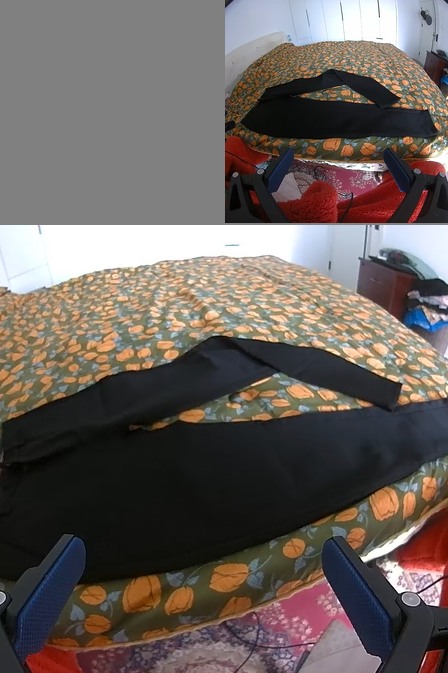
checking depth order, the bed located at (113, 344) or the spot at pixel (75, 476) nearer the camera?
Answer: the spot at pixel (75, 476)
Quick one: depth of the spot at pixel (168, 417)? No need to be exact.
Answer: approx. 44 cm
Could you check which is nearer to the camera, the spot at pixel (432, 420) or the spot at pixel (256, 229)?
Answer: the spot at pixel (432, 420)
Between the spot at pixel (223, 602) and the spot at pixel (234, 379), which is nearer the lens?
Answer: the spot at pixel (223, 602)
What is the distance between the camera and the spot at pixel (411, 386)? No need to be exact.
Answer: approx. 50 cm
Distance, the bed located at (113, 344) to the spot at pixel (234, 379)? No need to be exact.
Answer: approx. 35 cm
